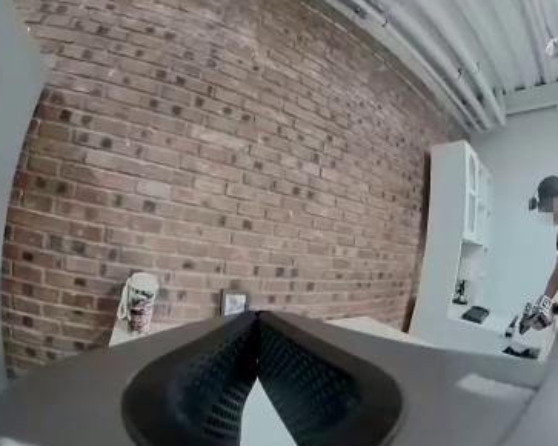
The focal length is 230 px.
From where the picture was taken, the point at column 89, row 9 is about 18 in away.
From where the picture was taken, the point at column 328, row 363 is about 3 in away.
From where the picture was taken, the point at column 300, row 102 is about 37 in away.
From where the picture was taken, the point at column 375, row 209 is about 49 in away.
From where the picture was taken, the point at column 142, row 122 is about 25 in away.
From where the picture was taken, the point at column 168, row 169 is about 27 in away.
